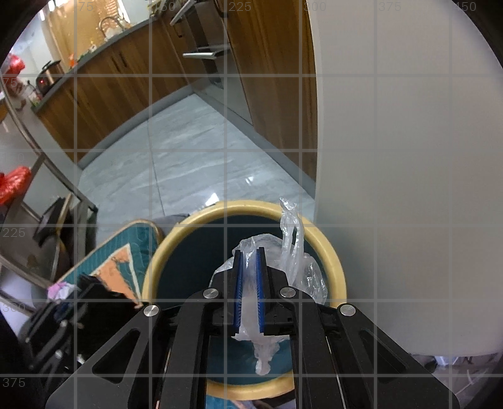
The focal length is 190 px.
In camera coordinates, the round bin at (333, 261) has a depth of eight inches.
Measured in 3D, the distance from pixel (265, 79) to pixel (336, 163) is thirteen inches.
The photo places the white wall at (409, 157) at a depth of four inches.
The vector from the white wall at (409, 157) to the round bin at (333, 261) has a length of five inches.
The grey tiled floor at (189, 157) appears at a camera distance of thirty-two inches.
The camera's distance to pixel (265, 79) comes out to fifteen inches.
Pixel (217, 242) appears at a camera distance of twelve inches.
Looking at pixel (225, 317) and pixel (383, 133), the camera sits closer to pixel (225, 317).
